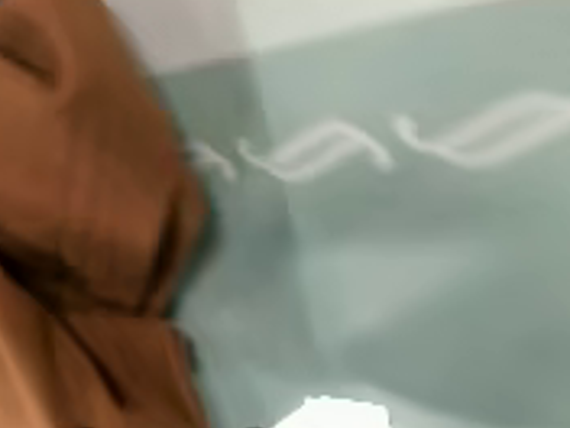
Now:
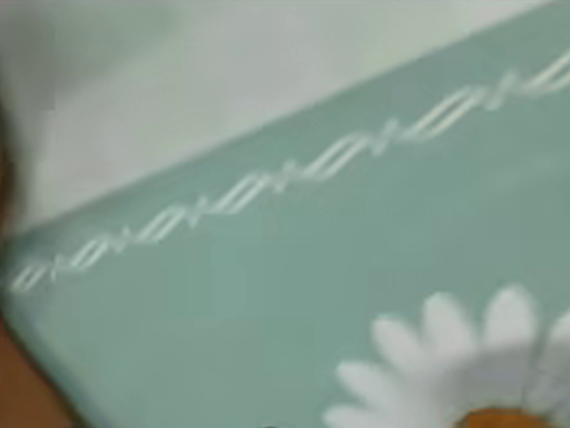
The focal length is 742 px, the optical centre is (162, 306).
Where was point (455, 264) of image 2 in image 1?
out of view
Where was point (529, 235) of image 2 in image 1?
out of view
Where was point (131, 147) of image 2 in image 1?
out of view
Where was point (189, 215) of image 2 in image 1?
out of view
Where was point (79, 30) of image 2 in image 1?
out of view
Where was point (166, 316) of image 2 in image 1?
out of view
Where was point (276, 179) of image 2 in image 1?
out of view
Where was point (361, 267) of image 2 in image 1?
out of view
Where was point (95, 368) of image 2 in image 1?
out of view
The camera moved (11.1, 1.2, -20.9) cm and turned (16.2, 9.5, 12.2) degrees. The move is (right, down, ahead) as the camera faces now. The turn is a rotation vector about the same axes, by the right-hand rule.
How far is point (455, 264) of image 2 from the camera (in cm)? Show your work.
Match in image 1: out of view, so can't triangulate
Depth by eye ≈ 24.4 cm
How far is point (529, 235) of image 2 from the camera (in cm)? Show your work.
Match in image 1: out of view, so can't triangulate
Depth by eye ≈ 23.1 cm
